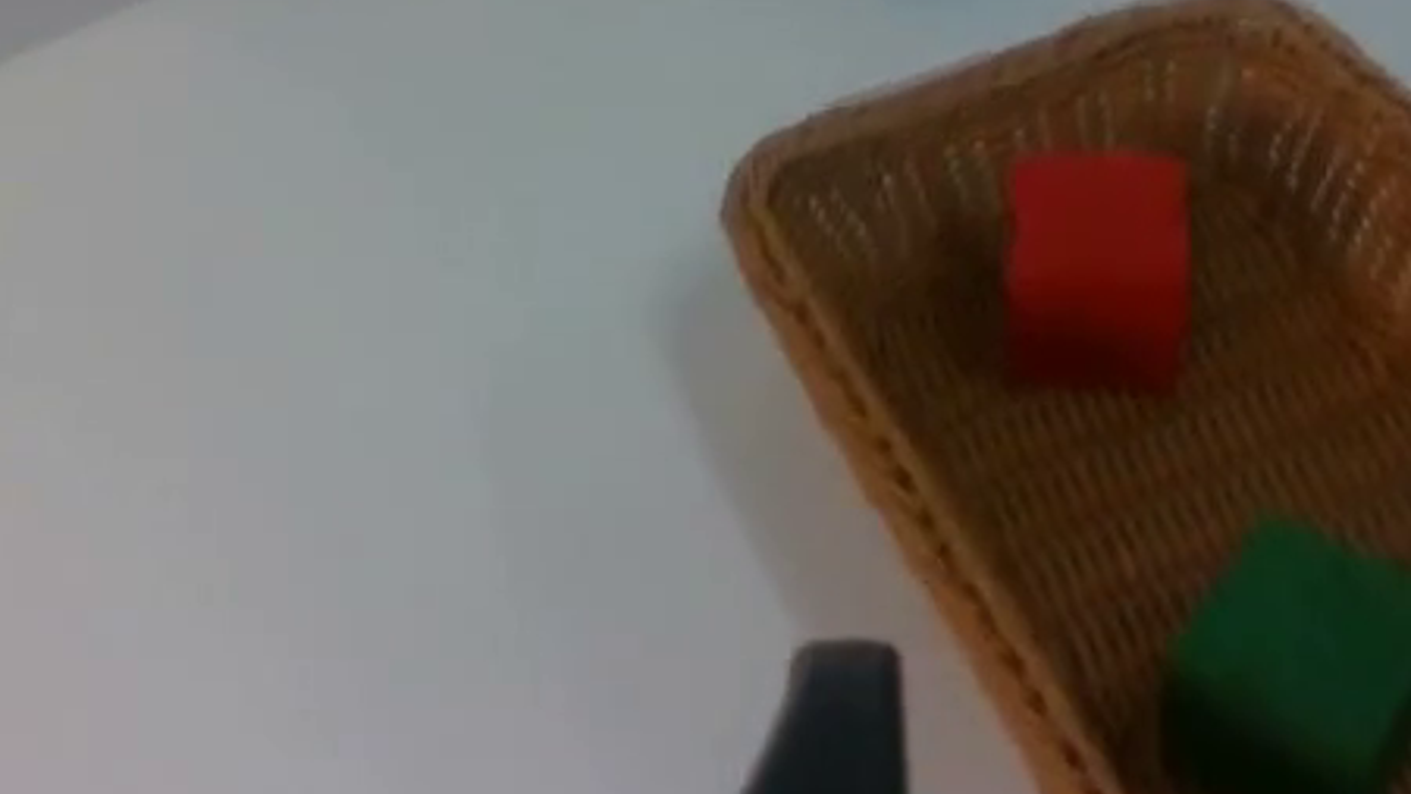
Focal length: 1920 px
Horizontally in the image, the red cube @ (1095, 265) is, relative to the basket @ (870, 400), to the right.
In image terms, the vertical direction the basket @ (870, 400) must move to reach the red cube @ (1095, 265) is up.
